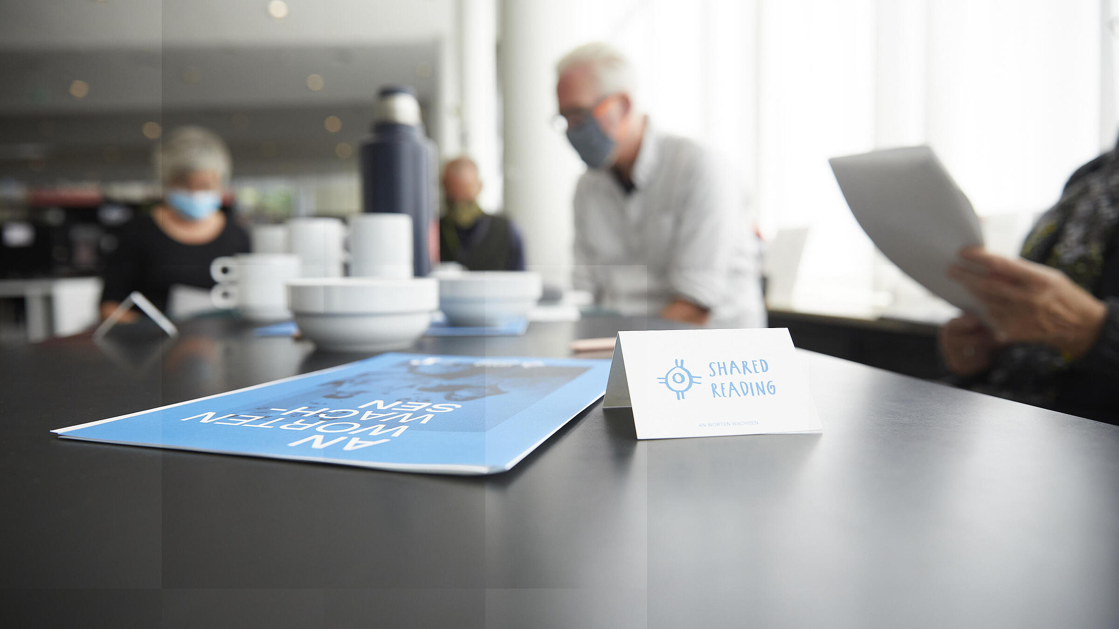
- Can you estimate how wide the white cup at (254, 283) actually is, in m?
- 0.089 metres
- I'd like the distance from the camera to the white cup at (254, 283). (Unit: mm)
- 1033 millimetres
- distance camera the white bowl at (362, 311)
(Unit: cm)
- 73.9 centimetres
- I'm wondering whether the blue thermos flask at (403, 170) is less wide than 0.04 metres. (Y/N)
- N
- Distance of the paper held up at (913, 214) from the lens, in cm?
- 87.0 centimetres
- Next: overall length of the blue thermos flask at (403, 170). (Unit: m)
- 0.253 metres
